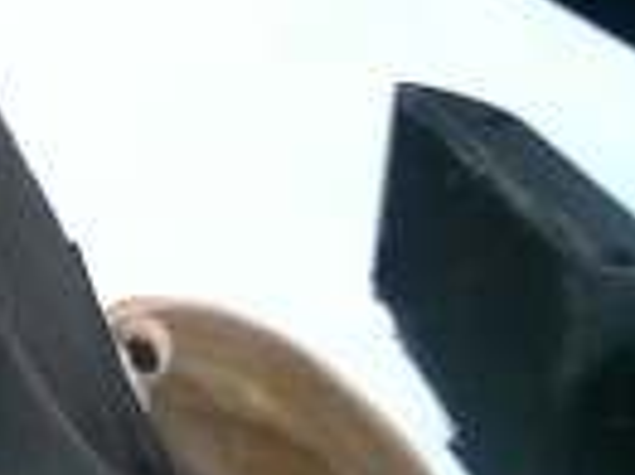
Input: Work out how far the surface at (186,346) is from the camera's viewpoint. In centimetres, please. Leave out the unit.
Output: 20.0
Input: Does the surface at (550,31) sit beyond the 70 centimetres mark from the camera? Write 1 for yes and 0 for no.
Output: 0
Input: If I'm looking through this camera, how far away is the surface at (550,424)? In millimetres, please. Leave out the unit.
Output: 86
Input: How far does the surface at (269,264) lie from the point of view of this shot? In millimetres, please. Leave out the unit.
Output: 328
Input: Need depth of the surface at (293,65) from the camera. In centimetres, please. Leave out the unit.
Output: 40.7
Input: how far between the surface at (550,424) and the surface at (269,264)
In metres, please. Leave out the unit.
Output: 0.244
